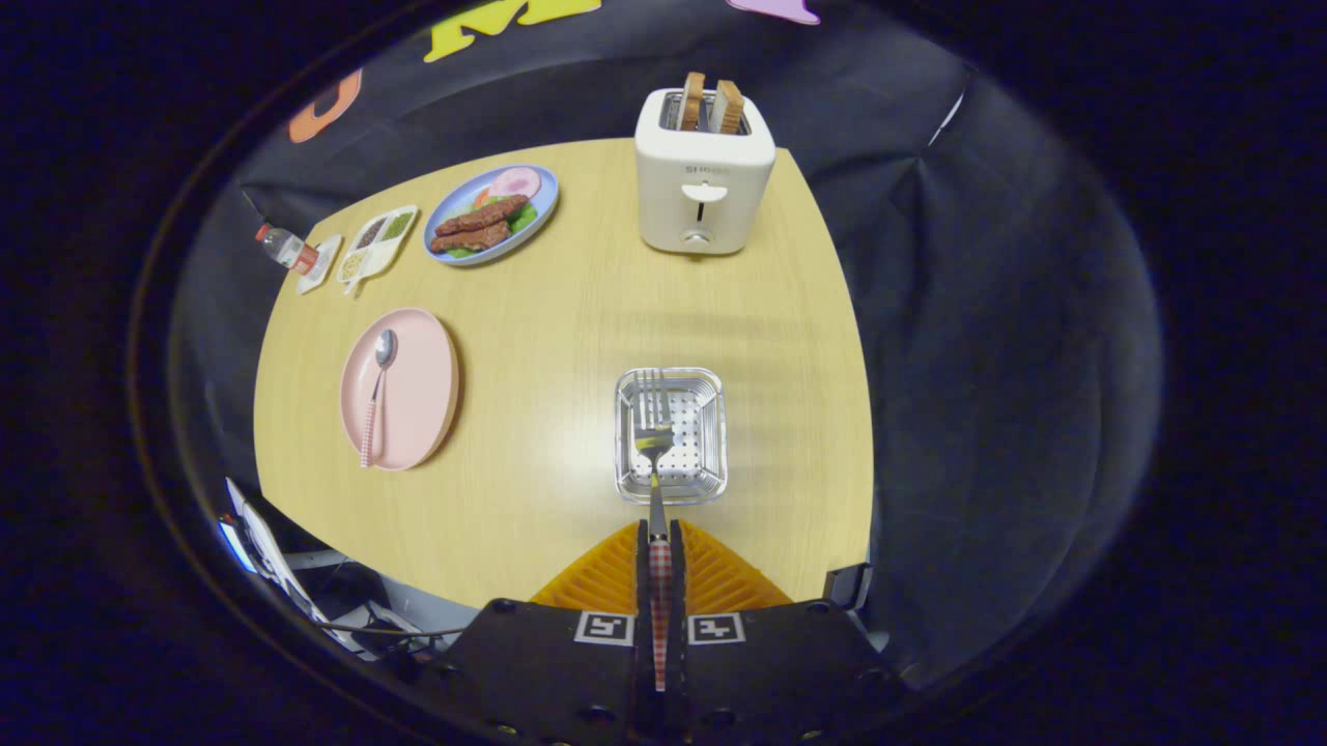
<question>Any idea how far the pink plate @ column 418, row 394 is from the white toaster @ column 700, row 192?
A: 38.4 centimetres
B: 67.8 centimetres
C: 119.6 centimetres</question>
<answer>A: 38.4 centimetres</answer>
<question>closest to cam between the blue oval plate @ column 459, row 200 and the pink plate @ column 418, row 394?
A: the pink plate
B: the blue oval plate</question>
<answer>A: the pink plate</answer>
